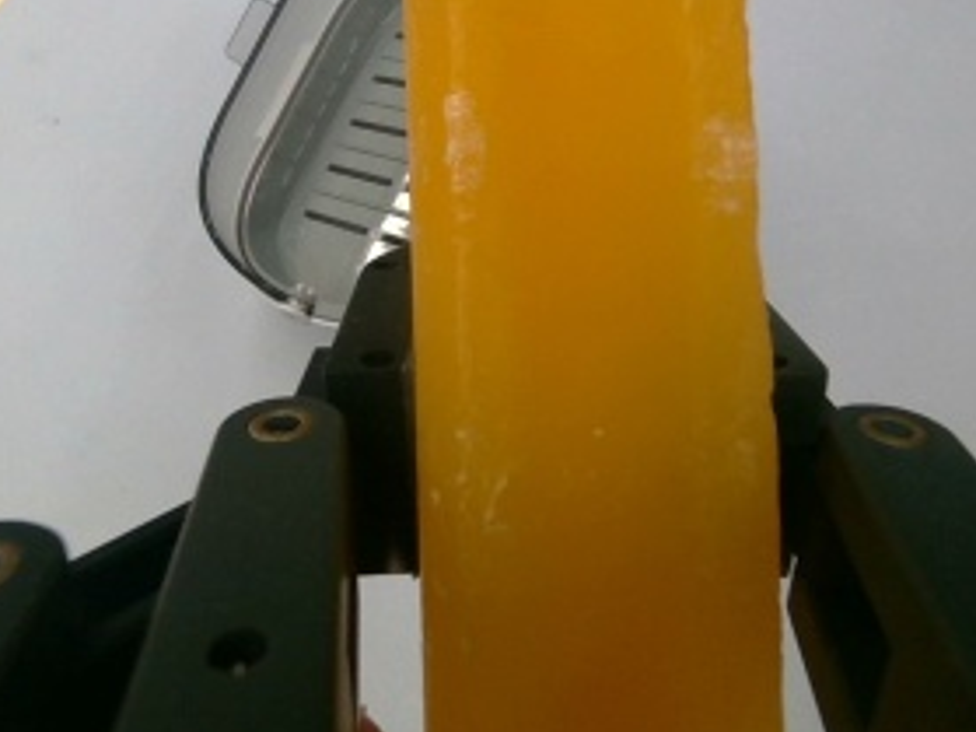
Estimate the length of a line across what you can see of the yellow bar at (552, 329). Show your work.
Real span ≈ 3.4 cm
Opposite edges: (419, 333), (765, 324)
Span in pixels = sqrt((765 - 419)^2 + (333 - 324)^2) = 346 px
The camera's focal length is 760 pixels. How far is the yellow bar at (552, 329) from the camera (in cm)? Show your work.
Distance from the camera = focal length * real span / span in pixels = 760 * 3.4 / 346 = 7.5 cm
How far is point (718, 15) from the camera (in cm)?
7.5
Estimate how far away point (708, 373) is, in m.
0.073
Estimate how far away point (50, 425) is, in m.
0.258
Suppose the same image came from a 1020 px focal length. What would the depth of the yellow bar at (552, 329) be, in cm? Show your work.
Distance from the camera = focal length * real span / span in pixels = 1020 * 3.4 / 346 = 10.0 cm
